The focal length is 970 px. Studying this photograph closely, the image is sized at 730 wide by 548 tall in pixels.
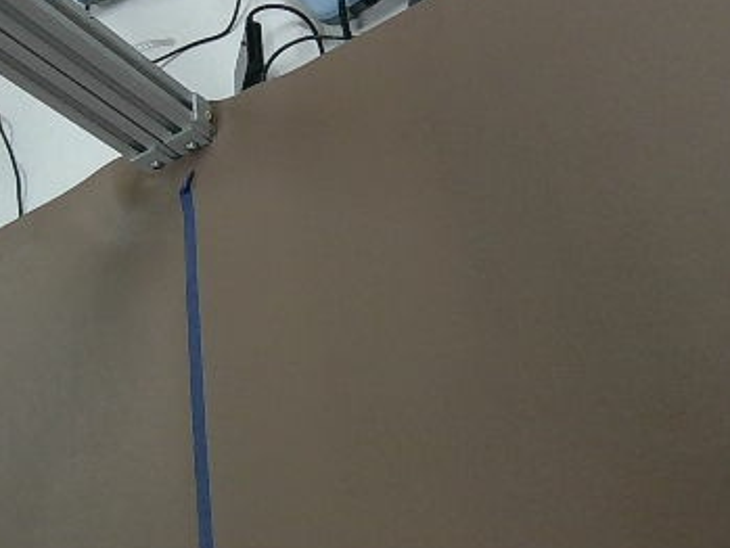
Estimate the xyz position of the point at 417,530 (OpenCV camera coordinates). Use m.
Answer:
(0.025, 0.126, 0.493)

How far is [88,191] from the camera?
28.63 inches

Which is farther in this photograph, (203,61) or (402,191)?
(203,61)

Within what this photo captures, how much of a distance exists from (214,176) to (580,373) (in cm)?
29.7

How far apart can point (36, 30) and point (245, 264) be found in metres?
0.19

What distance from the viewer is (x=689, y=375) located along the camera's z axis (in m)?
0.45

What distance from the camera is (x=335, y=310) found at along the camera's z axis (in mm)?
567

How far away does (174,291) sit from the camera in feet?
2.10

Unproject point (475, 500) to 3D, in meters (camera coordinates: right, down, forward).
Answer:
(0.052, 0.109, 0.483)

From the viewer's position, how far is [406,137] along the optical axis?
58.6 centimetres

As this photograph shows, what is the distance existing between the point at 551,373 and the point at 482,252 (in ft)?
0.26

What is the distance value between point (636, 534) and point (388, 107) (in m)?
0.29

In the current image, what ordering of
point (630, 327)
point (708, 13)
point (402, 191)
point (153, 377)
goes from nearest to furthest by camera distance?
point (630, 327), point (708, 13), point (402, 191), point (153, 377)

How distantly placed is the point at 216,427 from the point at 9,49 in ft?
0.86

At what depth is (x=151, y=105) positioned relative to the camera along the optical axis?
0.63 metres

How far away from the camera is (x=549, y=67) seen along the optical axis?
55.1 centimetres

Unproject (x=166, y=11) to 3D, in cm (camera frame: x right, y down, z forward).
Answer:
(-19.9, -26.4, 94.4)

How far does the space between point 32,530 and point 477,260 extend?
345mm

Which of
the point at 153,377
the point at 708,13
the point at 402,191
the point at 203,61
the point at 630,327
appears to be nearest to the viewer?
the point at 630,327

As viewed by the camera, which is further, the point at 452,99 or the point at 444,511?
the point at 452,99

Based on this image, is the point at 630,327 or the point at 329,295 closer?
the point at 630,327

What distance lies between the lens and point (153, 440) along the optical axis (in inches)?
23.79

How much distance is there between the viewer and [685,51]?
51.2cm
